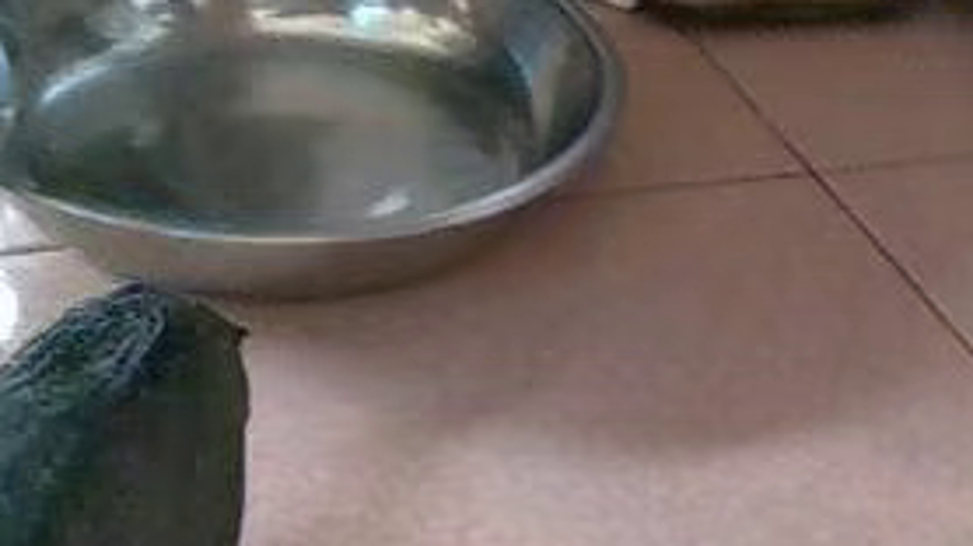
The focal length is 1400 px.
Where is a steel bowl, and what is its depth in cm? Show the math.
Location: (288, 110)
Edges: (18, 98), (612, 119)
Apparent size = √((612 - 18)² + (119 - 98)²) = 594 px
True size ≈ 13.9 cm
Distance = focal length × true size / apparent size = 1400 × 13.9 / 594 = 32.8 cm
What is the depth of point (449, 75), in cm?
37.0
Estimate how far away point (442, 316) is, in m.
0.31
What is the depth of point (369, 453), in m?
0.27
